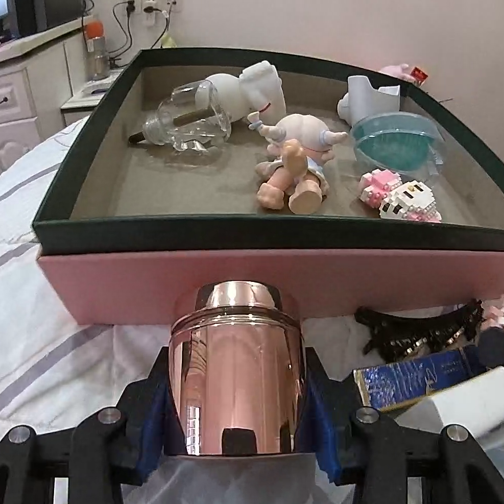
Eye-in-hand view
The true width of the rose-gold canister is 39 millimeters.
